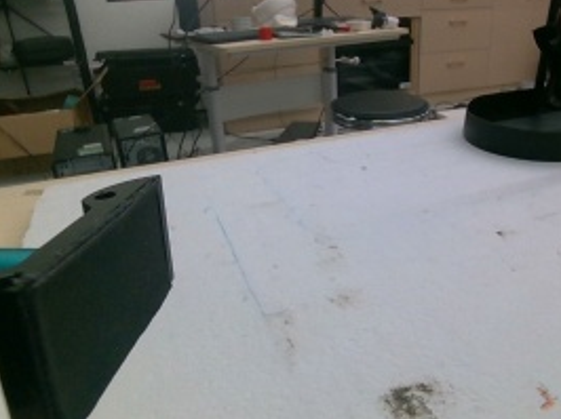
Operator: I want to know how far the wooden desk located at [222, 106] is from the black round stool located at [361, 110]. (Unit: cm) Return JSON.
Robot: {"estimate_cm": 118.9}
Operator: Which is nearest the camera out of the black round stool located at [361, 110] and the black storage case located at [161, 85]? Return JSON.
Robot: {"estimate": "black round stool"}
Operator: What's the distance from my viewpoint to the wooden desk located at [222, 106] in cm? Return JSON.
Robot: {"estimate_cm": 238.5}
